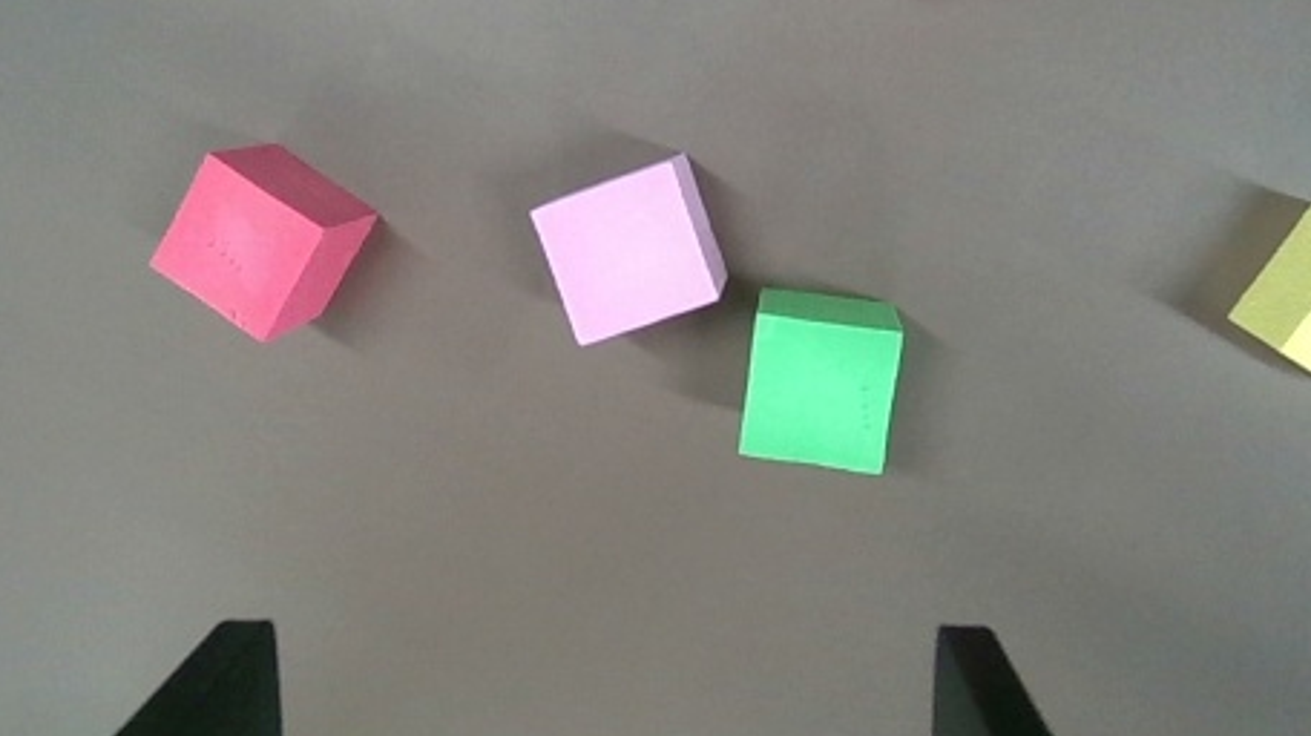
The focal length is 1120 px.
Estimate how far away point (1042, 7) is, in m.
0.477
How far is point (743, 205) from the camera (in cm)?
50.8
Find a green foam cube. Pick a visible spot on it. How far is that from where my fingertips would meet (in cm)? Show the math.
Where the fingertips would meet: at (606, 689), depth ≈ 16.4 cm
Green foam cube: at (823, 349), depth ≈ 45.4 cm
Forward = object depth − fingertip depth = 45.4 − 16.4 = 29.0 cm
Right of the fingertips ≈ 7.0 cm
Down from the fingertips ≈ -2.9 cm
Distance = √(forward² + right² + down²) = √(29.0² + 7.0² + (-2.9)²) = 30.0 cm
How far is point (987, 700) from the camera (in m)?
0.129
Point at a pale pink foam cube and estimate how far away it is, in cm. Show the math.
Pixel: (268, 234)
Opposite edges: (191, 189), (335, 288)
Span in pixels = √((335 − 191)² + (288 − 189)²) = 175 px
Actual span ≈ 7.8 cm
Distance = focal length × actual span ÷ span in pixels = 1120 × 7.8 ÷ 175 = 49.9 cm
